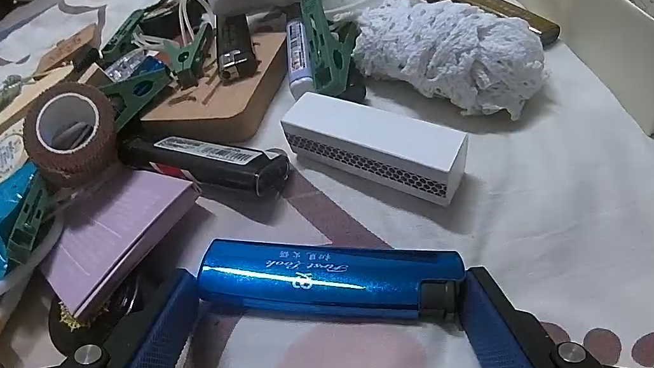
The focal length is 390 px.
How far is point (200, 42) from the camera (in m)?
0.196
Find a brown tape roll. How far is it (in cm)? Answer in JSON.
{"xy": [70, 132], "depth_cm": 13.9}
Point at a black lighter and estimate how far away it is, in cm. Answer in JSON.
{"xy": [204, 154], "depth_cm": 14.8}
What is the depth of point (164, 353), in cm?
8.5
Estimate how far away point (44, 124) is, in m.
0.132
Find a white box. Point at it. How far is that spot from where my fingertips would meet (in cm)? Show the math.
Where the fingertips would meet: at (332, 278), depth: about 12.9 cm
White box: at (376, 147), depth: about 12.5 cm
Forward = object depth - fingertip depth = 12.5 - 12.9 = -0.4 cm
Right of the fingertips: about 1.4 cm
Down from the fingertips: about -4.4 cm
Distance = sqrt(forward^2 + right^2 + down^2) = sqrt((-0.4)^2 + 1.4^2 + (-4.4)^2) = 4.6 cm
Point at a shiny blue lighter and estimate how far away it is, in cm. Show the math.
Pixel: (332, 275)
Opposite edges: (329, 316), (333, 246)
Size in the image = sqrt((333 - 329)^2 + (316 - 246)^2) = 70 px
Actual size: about 2.0 cm
Distance = focal length * actual size / size in the image = 390 * 2.0 / 70 = 11.1 cm
